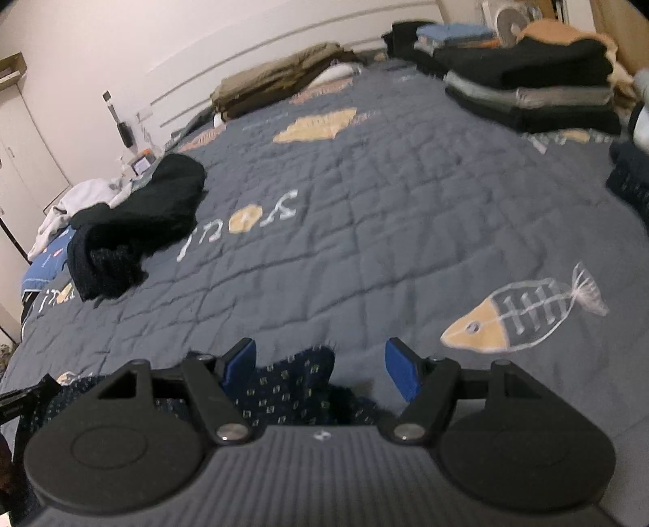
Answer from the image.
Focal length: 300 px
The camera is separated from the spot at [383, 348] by 21.1 centimetres.
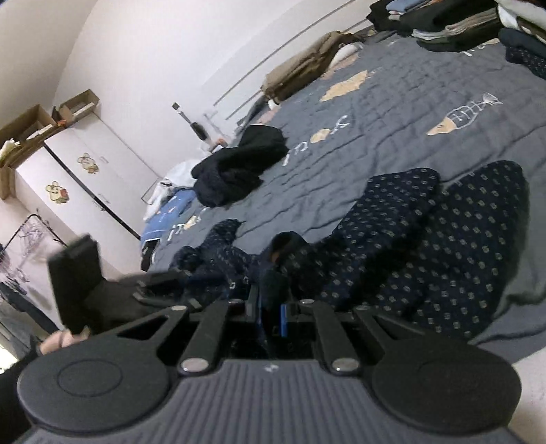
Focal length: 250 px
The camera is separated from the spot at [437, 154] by 26.6 centimetres.
